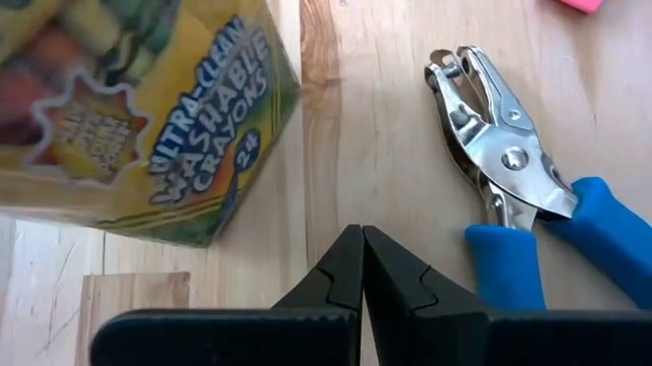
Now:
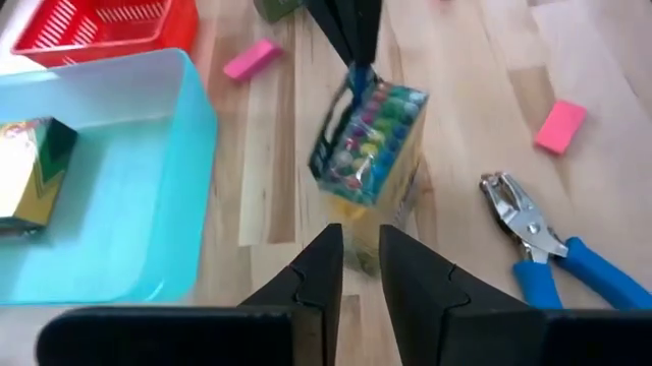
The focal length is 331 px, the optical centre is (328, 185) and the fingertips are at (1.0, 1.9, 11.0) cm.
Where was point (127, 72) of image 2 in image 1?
out of view
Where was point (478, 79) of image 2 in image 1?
out of view
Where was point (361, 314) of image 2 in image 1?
[190, 296]
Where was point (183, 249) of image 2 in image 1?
out of view
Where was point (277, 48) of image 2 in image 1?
out of view
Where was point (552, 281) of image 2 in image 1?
[536, 260]
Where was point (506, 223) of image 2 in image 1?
[464, 147]
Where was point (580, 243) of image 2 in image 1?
[601, 190]
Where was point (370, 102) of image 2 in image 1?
out of view
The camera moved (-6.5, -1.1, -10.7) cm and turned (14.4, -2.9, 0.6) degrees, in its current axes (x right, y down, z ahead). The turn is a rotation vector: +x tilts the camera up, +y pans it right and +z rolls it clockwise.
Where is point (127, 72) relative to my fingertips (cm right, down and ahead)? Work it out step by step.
Same point in image 1: out of view, so can't triangulate
Depth ≈ 27.2 cm
Right of the camera ≈ -16.7 cm
Down from the camera ≈ -9.4 cm
From the fingertips = (right, down, depth) - fingertips = (-16.7, -9.4, 27.2) - (1.0, 1.9, 11.0) = (-17.7, -11.3, 16.2) cm
Would the fingertips close on that exact spot? no
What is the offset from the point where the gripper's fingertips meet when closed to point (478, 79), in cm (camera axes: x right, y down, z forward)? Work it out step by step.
Same point in image 1: out of view, so can't triangulate
Depth ≈ 27.5 cm
Right of the camera ≈ 12.6 cm
Down from the camera ≈ -8.9 cm
From the fingertips = (right, down, depth) - fingertips = (12.6, -8.9, 27.5) - (1.0, 1.9, 11.0) = (11.6, -10.8, 16.5) cm
Would the fingertips close on that exact spot? no
